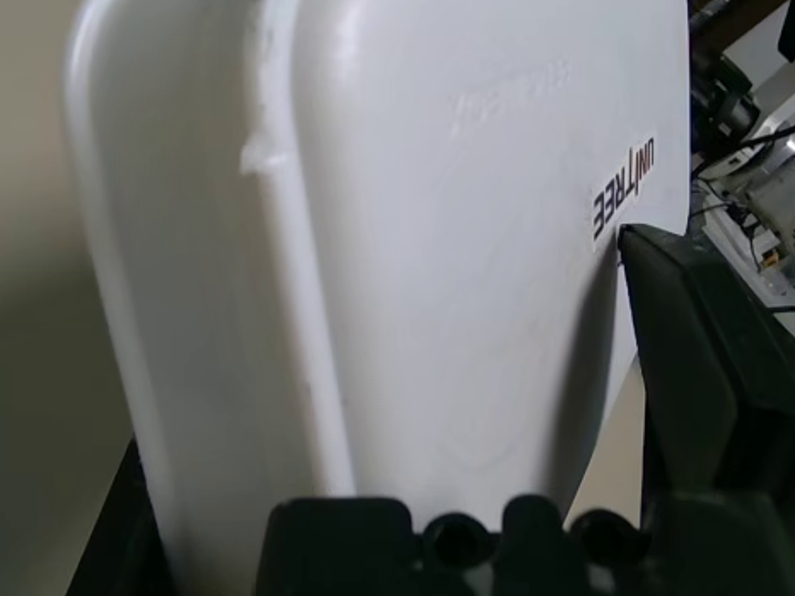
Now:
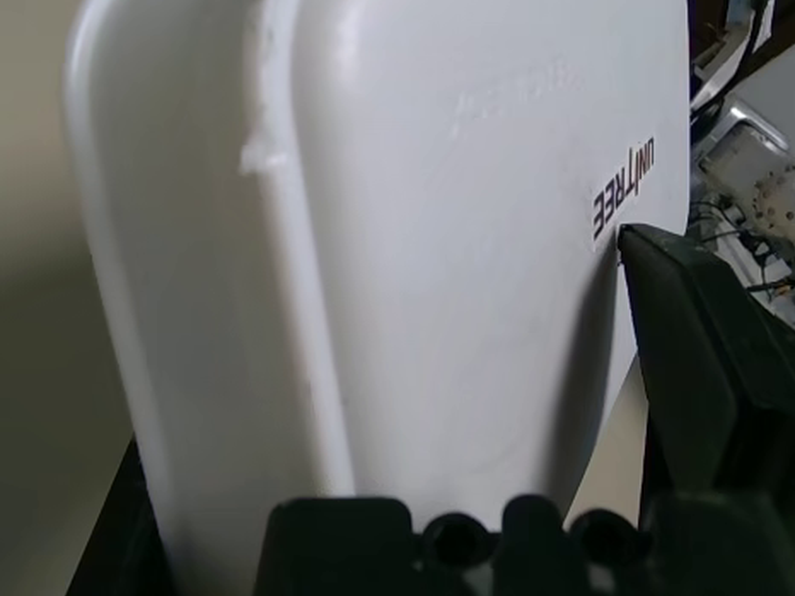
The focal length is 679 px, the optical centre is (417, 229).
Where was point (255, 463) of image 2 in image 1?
on the gripper
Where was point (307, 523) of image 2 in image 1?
on the gripper
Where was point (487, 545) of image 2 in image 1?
on the gripper
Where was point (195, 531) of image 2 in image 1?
on the gripper
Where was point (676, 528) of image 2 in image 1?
on the gripper
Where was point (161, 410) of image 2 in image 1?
on the gripper
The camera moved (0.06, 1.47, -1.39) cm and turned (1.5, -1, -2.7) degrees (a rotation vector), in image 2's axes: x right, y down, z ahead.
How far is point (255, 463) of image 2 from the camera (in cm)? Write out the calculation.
Same point in image 1: it moves with the camera, so can't triangulate
Depth: about 6.7 cm
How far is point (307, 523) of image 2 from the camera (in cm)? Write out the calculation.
Same point in image 1: it moves with the camera, so can't triangulate
Depth: about 6.2 cm
